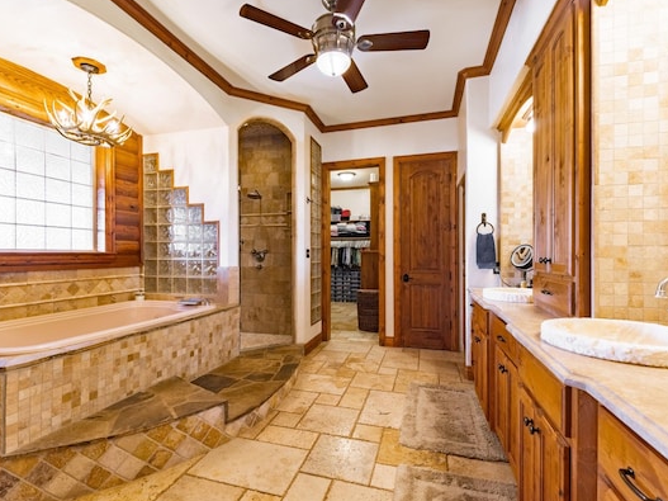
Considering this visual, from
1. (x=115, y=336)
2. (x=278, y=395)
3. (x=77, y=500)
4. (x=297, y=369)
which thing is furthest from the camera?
(x=297, y=369)

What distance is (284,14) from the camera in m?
2.36

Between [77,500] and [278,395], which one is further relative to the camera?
[278,395]

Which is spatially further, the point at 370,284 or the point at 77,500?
the point at 370,284

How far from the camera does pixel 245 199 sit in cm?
447

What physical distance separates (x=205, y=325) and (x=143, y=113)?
7.15 ft

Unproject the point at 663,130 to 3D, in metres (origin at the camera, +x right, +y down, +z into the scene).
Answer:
(1.29, -0.47, 1.31)

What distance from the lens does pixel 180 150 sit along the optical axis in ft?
11.7

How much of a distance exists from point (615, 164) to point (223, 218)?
3.09 meters

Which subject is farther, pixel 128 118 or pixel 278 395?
pixel 128 118

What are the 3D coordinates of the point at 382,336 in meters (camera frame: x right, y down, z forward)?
(0.60, 1.08, 4.14)

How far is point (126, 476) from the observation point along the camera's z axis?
5.70 feet

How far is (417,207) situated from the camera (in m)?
4.03

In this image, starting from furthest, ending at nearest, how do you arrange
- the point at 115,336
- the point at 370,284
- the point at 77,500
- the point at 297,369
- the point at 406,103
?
the point at 370,284
the point at 406,103
the point at 297,369
the point at 115,336
the point at 77,500

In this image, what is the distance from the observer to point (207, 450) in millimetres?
2005

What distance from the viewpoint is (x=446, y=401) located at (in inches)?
103

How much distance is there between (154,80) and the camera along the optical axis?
2760mm

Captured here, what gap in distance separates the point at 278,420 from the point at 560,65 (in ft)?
8.79

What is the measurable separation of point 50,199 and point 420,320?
13.2ft

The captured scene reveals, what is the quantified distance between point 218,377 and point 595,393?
264 cm

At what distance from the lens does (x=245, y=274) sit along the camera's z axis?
178 inches

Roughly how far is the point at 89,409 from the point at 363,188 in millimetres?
6462

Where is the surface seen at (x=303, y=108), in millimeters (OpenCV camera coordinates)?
(-343, -1592, 3710)
